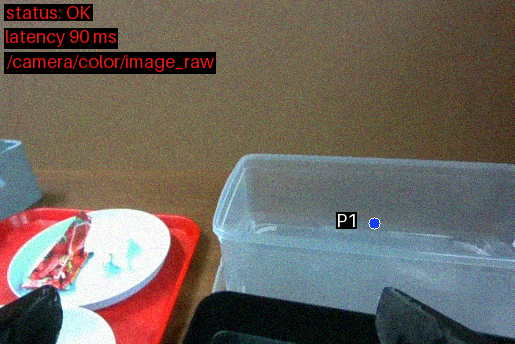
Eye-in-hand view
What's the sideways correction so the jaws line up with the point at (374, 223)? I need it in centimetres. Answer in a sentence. Relative to the jaws, the side-to-side position of the point at (374, 223) is 20.0 centimetres right.
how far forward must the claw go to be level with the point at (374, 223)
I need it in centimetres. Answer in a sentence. The forward distance from the fingertips along the approach axis to the point at (374, 223) is 29.4 centimetres.
